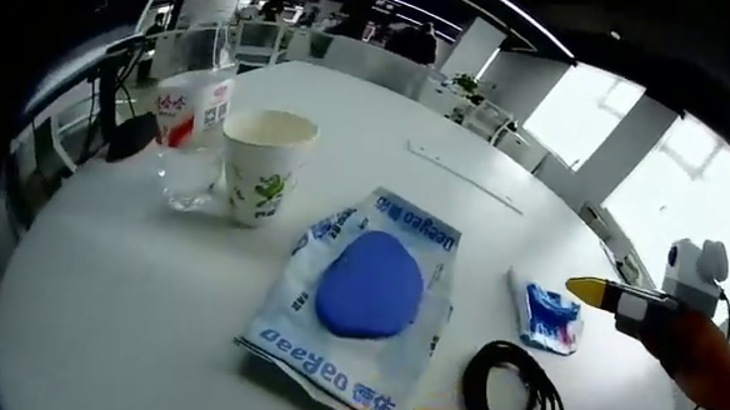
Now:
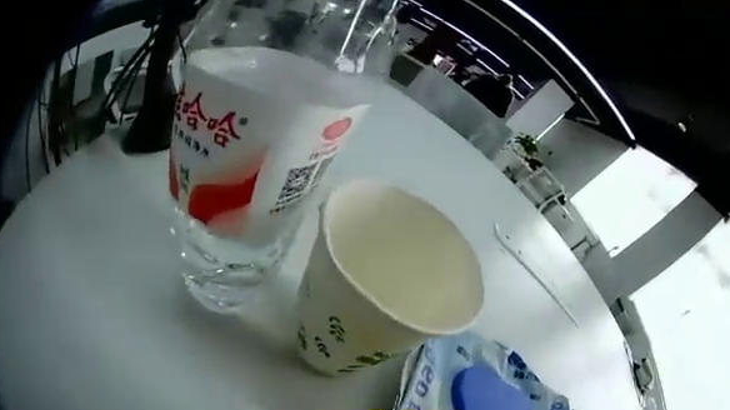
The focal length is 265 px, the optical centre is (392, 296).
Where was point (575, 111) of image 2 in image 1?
[509, 43]
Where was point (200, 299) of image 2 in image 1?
[177, 208]
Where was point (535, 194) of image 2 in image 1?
[484, 128]
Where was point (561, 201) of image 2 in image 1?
[512, 129]
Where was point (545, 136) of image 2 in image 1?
[486, 73]
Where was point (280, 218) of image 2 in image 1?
[208, 134]
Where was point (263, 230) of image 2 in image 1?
[202, 142]
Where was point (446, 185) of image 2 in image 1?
[356, 122]
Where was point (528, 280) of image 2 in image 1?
[447, 175]
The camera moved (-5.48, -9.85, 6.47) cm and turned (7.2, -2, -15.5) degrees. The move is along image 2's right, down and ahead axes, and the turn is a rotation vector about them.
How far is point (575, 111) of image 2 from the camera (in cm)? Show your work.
Same point in image 1: (509, 43)
Lens distortion: too large to triangulate
Estimated depth: about 381.2 cm
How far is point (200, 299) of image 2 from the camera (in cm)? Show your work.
Same point in image 1: (177, 208)
Lens distortion: too large to triangulate
Estimated depth: about 10.6 cm
